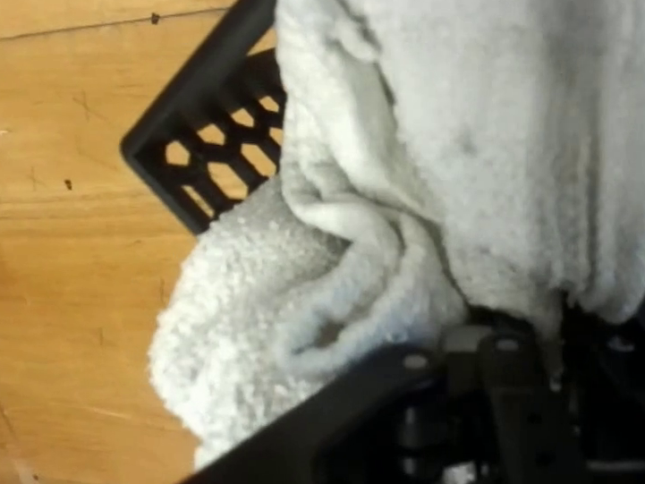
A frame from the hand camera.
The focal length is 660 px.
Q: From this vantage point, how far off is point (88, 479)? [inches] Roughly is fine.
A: ~20 inches
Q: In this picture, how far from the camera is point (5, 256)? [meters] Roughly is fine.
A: ~0.42 meters
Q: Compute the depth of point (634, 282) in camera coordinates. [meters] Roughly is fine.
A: ~0.13 meters
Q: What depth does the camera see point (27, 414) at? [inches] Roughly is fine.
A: ~19 inches
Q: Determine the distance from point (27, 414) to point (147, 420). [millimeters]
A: ~106 millimeters
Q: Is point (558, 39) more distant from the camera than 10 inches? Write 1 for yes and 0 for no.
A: 0
